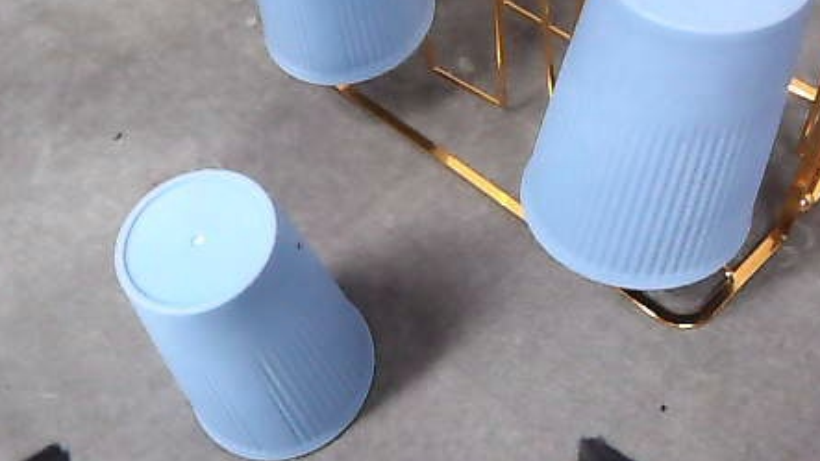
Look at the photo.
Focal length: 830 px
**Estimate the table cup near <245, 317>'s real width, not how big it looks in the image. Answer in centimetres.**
I'd estimate 6.5 centimetres.

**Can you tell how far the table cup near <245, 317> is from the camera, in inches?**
It's about 10.3 inches away.

